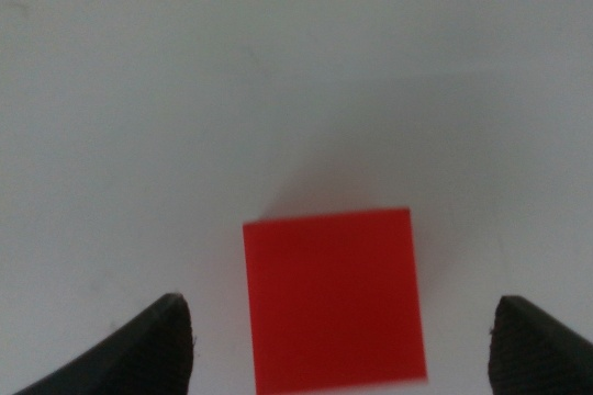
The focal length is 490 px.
- The gripper tips — how far from the red cube?
- 1.9cm.
